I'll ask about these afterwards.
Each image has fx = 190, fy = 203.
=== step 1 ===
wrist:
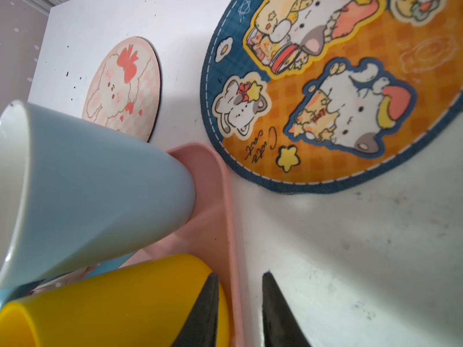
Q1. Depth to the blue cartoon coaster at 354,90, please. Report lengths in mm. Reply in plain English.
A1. Close to 114 mm.

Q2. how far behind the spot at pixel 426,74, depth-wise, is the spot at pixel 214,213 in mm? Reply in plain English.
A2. Something like 59 mm.

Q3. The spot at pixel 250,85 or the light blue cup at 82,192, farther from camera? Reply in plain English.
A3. Farther: the spot at pixel 250,85

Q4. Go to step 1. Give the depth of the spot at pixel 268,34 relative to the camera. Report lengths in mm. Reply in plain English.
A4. Somewhere near 150 mm.

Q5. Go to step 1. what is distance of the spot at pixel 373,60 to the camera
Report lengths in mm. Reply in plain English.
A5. Its depth is about 111 mm.

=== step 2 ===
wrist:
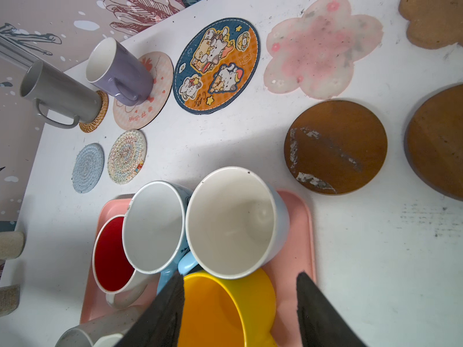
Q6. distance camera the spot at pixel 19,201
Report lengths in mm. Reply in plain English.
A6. Roughly 611 mm.

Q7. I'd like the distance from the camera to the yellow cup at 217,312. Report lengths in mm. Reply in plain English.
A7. Approximately 231 mm.

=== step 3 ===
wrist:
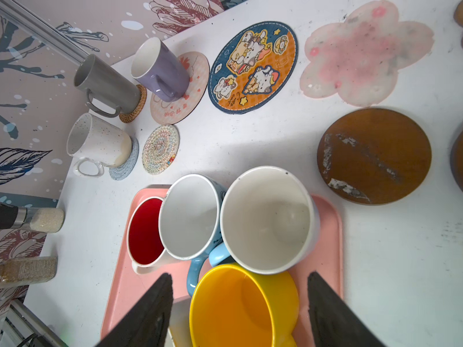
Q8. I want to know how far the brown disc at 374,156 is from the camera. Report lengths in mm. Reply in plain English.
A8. I'd say 214 mm.

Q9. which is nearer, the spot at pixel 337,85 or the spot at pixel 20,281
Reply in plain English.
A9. The spot at pixel 337,85, by the look of it.

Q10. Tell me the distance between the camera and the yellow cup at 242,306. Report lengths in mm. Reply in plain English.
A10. Approximately 241 mm.

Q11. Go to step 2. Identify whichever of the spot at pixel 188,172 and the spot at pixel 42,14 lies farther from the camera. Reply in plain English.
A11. I'd go with the spot at pixel 42,14.

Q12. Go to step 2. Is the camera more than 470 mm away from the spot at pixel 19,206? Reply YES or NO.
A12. YES

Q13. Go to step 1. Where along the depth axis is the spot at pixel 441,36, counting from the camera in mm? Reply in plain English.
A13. 96 mm or so.

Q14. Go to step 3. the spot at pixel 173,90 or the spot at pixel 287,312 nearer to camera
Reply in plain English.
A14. The spot at pixel 287,312.

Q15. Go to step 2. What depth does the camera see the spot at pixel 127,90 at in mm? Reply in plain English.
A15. I'd say 375 mm.

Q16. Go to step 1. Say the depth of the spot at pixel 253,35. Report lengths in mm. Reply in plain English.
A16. I'd say 157 mm.

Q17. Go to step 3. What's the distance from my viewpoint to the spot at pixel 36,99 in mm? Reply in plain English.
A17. Maybe 623 mm.

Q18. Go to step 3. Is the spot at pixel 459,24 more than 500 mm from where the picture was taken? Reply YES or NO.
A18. NO

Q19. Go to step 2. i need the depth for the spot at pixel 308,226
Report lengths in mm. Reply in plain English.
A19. I'd estimate 224 mm.

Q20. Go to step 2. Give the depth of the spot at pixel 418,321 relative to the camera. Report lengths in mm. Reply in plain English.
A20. 171 mm, roughly.

